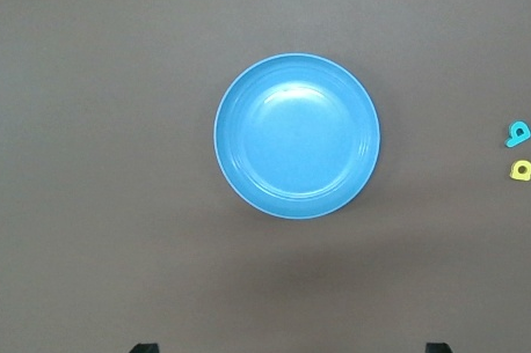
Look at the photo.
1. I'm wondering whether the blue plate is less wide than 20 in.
yep
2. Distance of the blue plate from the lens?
21.6 in
